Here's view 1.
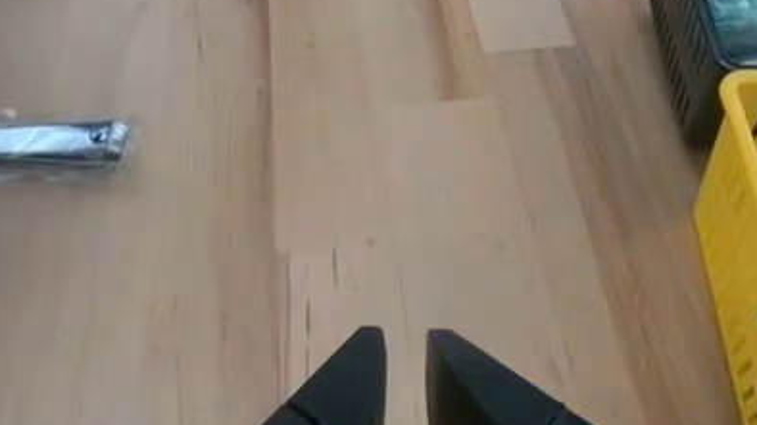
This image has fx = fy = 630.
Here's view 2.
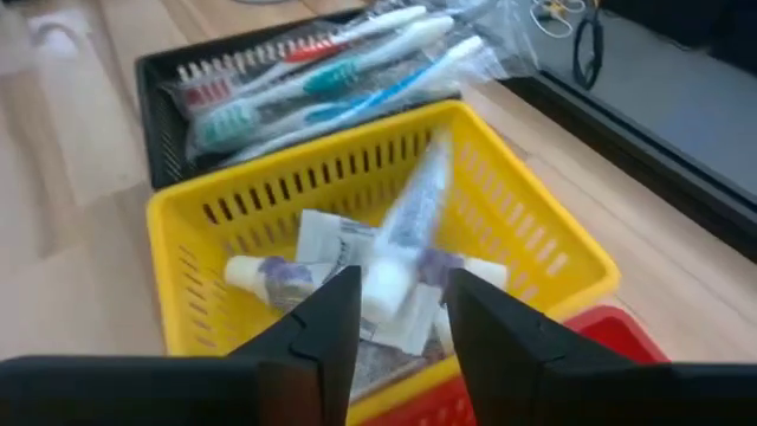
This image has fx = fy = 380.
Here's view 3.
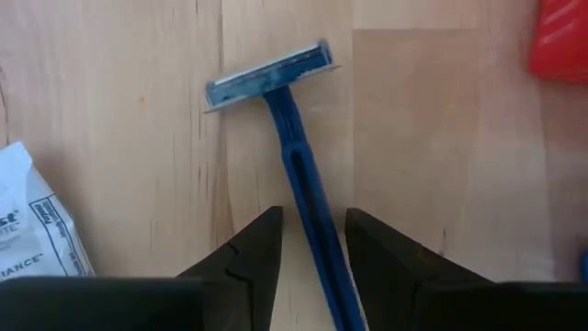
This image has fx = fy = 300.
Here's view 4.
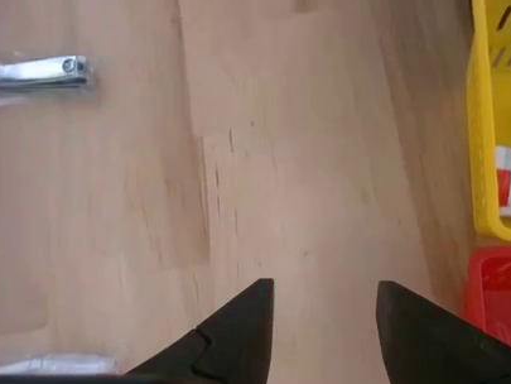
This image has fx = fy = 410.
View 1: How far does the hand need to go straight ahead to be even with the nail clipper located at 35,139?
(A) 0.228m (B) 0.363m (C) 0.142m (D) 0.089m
(C)
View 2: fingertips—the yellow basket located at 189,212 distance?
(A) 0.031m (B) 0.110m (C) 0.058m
(B)
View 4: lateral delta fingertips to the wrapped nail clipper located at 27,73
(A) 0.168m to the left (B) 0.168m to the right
(A)
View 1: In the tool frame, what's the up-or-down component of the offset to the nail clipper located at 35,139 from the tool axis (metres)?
0.009m up
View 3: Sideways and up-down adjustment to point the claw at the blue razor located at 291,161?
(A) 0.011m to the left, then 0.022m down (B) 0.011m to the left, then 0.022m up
(B)
